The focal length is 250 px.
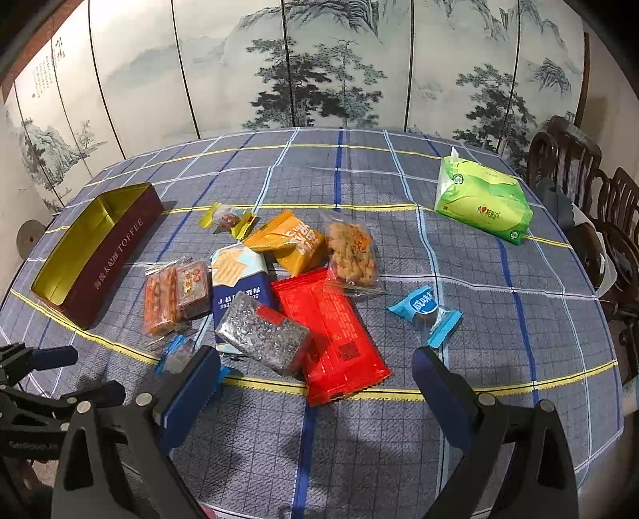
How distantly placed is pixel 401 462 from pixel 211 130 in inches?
50.73

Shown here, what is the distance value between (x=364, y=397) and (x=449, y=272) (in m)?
0.150

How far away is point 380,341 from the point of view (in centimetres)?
18.6

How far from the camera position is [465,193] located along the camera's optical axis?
0.246 meters

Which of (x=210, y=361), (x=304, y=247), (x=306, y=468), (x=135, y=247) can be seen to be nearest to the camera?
(x=210, y=361)

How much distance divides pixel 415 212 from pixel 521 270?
0.506ft

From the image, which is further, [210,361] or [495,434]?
[210,361]

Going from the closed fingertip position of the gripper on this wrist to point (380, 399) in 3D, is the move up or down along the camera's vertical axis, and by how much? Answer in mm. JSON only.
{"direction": "down", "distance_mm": 52}

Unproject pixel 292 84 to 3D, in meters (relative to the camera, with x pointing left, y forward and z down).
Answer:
(0.086, 0.751, -0.758)

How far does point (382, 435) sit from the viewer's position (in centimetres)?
14.0

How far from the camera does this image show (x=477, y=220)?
253 mm

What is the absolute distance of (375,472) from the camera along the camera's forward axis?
0.401 ft

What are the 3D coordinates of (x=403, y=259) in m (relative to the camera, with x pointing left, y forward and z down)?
(-0.089, 0.235, -0.017)

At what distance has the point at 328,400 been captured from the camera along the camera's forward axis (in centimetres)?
15.3

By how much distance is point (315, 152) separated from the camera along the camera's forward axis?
0.412 m

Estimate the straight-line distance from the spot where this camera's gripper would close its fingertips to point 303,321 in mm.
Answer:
60

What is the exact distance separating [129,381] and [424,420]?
0.251 m

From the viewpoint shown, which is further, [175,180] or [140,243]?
[175,180]

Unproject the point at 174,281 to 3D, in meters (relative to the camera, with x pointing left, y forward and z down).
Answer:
(0.136, 0.212, 0.005)

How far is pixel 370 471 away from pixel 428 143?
0.591 meters

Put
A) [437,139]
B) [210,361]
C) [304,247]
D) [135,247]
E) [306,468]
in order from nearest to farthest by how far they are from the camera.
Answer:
1. [210,361]
2. [306,468]
3. [304,247]
4. [135,247]
5. [437,139]

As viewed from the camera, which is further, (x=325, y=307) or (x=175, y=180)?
(x=175, y=180)

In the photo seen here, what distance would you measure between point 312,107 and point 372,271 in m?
0.930

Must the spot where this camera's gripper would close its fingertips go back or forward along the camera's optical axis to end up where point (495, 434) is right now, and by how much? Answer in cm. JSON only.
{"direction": "back", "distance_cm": 8.3}

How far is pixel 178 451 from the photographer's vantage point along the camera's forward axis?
0.429 ft

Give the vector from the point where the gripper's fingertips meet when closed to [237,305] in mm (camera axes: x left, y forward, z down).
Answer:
(54, 34, -16)

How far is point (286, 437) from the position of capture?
0.143 meters
